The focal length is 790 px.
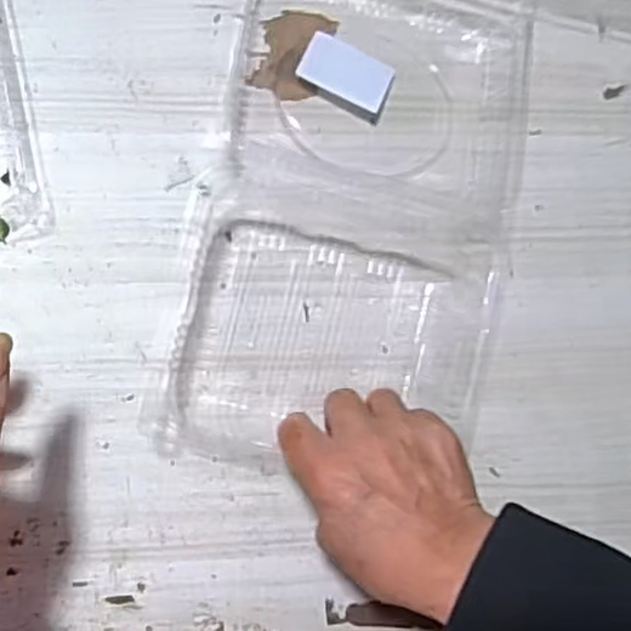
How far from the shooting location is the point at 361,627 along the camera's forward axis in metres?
0.52

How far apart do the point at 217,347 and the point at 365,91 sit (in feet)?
0.64

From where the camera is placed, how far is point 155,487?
49.4 cm

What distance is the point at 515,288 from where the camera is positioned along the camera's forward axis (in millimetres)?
560

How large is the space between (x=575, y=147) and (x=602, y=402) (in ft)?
0.57

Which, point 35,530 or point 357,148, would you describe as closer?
point 35,530

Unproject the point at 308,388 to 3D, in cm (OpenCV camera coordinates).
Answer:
(-0.7, 4.8, 52.3)

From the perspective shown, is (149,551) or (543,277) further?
(543,277)

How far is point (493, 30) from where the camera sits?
0.57 metres

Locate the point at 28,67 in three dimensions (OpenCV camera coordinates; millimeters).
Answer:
(-187, -162, 492)

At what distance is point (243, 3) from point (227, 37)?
2.6cm

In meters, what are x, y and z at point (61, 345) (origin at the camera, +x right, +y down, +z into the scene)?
(-0.164, 0.019, 0.486)

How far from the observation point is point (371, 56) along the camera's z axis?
540mm

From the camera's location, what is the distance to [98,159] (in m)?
0.50

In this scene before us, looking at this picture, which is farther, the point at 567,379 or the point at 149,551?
the point at 567,379

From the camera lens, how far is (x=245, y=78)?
527mm

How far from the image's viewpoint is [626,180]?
0.59 m

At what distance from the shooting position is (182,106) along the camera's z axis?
51.6cm

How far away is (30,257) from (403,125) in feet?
0.86

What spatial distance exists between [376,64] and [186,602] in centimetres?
37.1

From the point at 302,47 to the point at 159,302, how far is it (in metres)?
0.20
